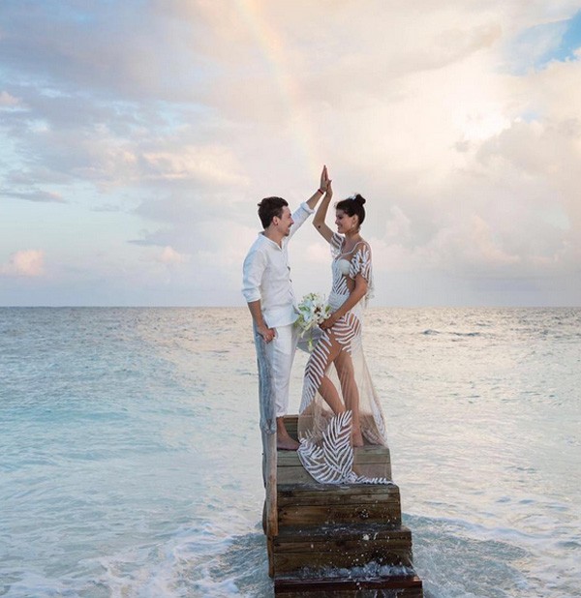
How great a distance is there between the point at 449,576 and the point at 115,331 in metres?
47.4

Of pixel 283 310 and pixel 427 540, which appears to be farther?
pixel 427 540

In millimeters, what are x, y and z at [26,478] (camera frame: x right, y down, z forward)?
(-4108, 2796, 10398)

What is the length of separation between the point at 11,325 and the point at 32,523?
55208 millimetres

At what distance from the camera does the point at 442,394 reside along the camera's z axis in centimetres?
1923

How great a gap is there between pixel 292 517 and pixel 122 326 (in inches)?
2218

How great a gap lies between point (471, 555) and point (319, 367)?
2860 millimetres

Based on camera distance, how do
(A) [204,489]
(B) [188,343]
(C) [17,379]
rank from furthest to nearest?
(B) [188,343] → (C) [17,379] → (A) [204,489]

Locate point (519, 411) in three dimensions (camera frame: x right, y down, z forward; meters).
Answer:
(5.60, 2.76, 16.34)

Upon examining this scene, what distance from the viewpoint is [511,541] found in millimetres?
7508

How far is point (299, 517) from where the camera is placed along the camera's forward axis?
554cm

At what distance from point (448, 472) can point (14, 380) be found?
16.1 meters

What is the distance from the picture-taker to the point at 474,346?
38.5m

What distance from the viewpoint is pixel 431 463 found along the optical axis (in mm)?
11133

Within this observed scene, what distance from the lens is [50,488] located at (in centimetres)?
988

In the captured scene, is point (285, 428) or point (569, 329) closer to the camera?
point (285, 428)

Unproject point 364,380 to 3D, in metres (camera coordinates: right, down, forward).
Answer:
(0.69, 0.76, 6.24)

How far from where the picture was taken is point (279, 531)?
215 inches

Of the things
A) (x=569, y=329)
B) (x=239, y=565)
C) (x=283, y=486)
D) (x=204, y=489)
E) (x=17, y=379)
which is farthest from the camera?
(x=569, y=329)

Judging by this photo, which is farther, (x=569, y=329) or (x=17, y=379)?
(x=569, y=329)

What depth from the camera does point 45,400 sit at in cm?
1783

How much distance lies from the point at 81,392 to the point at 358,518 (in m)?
15.2

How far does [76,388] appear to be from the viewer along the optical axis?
788 inches
